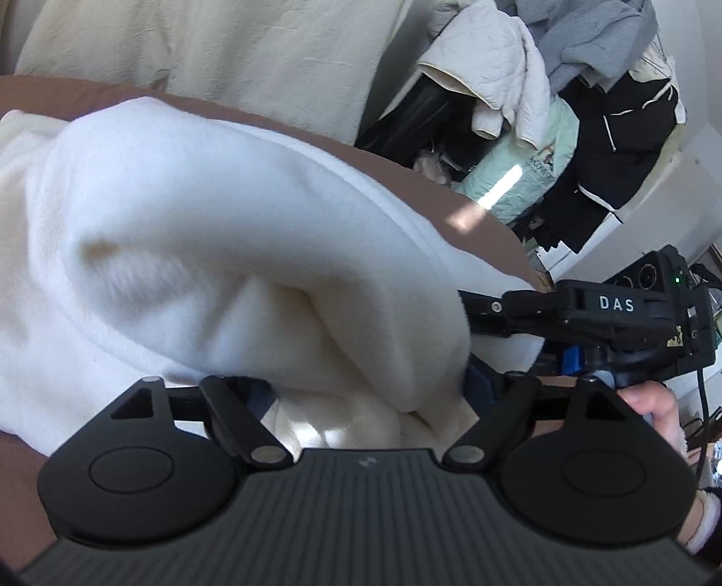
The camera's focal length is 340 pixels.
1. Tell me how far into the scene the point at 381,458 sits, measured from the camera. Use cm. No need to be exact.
6 cm or so.
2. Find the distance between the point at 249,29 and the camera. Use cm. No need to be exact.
That's 50 cm.
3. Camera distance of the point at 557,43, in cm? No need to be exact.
Somewhere near 77 cm.
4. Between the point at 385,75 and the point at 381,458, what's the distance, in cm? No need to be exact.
108 cm
